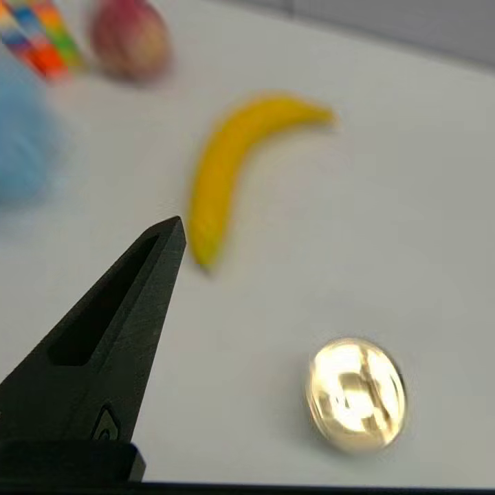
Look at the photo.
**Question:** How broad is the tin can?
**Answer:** 6.5 centimeters wide.

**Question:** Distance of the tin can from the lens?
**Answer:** 28.7 centimeters.

